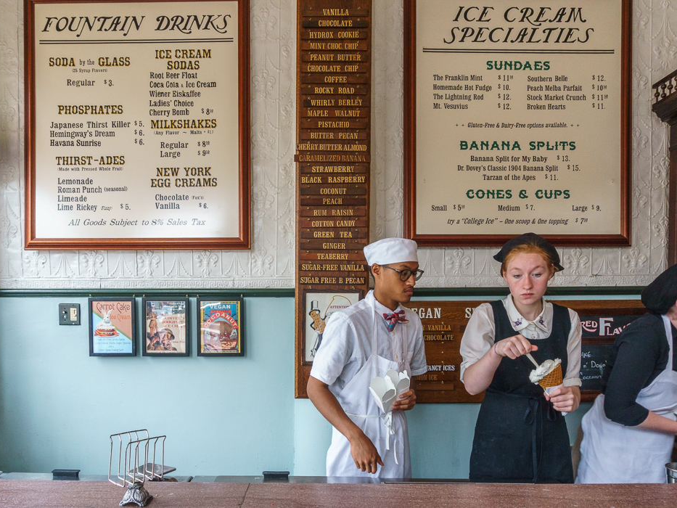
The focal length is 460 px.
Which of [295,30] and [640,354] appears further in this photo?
[295,30]

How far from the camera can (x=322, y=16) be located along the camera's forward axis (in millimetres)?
2648

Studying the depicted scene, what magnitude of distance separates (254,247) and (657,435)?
2228 millimetres

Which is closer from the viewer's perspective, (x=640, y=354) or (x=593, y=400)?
(x=640, y=354)

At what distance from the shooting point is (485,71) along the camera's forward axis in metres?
2.79

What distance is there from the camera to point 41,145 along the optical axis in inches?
113

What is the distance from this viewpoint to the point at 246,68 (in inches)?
111

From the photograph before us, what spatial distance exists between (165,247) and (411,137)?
1655 millimetres

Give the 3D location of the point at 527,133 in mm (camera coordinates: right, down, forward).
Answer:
(1170, -744, 2796)

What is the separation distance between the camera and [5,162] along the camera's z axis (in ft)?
9.46

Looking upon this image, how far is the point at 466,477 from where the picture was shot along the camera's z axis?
282cm

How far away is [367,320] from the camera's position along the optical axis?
185 cm

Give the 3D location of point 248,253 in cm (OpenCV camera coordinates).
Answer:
(-56, 0, 286)

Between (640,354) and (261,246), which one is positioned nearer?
(640,354)

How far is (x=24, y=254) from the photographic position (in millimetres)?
2890

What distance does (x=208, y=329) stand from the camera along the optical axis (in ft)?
9.28

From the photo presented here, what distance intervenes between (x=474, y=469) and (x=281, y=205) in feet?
5.91

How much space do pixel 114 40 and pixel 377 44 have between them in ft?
5.33

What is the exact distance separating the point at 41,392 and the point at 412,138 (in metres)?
2.79

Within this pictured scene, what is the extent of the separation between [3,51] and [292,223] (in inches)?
81.9

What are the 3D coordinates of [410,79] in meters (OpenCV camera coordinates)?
(0.44, -1.07, 2.78)
